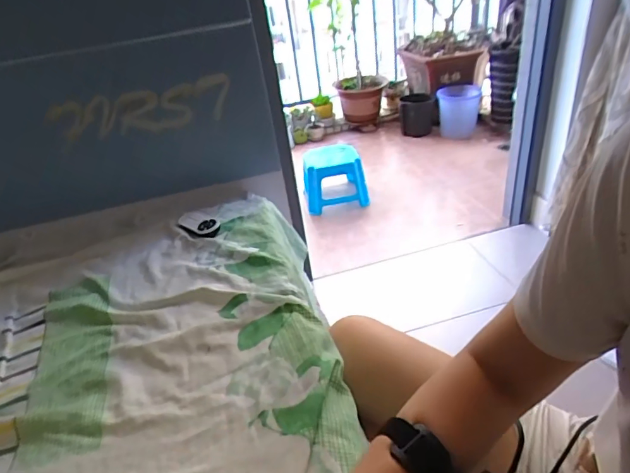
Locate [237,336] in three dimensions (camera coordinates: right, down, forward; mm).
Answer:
(-100, 130, 571)

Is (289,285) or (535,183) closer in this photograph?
(289,285)

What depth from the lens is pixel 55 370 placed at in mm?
571

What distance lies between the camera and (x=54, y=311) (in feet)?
2.170

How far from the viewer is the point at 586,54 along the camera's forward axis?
3.711 feet

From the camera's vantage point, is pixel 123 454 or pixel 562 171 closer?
pixel 123 454

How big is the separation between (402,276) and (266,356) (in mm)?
941

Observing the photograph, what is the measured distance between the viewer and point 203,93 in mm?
819

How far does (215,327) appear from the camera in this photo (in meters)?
0.585

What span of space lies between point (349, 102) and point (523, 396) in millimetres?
1988

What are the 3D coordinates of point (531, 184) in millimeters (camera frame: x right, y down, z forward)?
(689, -164, 1403)

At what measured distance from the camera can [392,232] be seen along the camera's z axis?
1546mm

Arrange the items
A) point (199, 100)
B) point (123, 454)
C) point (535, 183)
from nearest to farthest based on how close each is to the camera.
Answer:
point (123, 454)
point (199, 100)
point (535, 183)

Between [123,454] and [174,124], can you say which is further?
[174,124]

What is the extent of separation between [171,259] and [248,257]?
0.138 m

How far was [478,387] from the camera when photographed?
377 millimetres

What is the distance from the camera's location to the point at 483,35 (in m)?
1.990

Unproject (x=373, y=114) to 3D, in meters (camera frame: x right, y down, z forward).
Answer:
(0.303, -0.629, 2.280)

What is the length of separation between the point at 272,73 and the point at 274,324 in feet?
2.245

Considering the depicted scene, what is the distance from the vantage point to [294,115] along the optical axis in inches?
87.67

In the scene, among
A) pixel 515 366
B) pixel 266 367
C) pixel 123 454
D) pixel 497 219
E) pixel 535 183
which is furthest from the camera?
pixel 497 219

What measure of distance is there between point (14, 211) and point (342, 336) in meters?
0.899

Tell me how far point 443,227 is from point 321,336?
1130 millimetres
